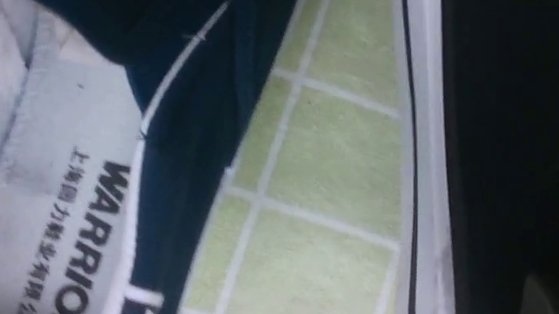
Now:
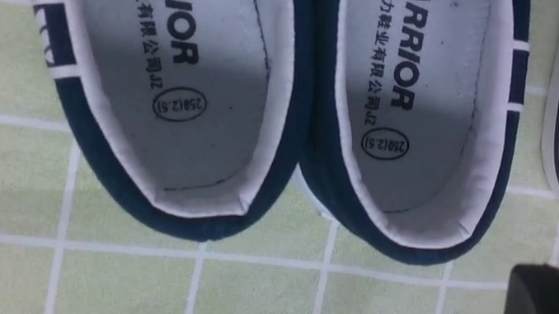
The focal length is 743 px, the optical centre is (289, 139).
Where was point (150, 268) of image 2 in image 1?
out of view
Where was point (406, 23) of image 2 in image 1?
[81, 237]
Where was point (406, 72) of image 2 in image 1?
[71, 299]
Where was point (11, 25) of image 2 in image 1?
out of view
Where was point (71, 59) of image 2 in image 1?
out of view
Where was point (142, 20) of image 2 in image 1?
out of view
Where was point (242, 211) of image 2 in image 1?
out of view
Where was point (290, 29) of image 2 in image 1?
out of view
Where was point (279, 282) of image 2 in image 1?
out of view
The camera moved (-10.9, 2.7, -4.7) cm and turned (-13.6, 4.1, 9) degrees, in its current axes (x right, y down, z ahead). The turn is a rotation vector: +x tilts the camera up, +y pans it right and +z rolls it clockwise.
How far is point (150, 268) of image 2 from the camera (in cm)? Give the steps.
Same point in image 1: out of view, so can't triangulate
Depth ≈ 26.5 cm
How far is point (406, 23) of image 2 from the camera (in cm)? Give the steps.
Same point in image 1: (81, 237)
Lens distortion: small
With the camera's turn undone = (81, 237) rotated by (13.6, -4.1, -9) degrees = (29, 97)
Parallax in x = 29 − 406 = -377 px
Pixels from centre = 29 − 289 = -260 px
Depth = (focal length × move right − pixels from centre × move ahead) ÷ parallax = (743 × (-10.9) − (-260) × (-4.7)) ÷ (-377) = (-8098.7 − 1222) ÷ (-377) = -9320.7 ÷ (-377) = 24.7 cm
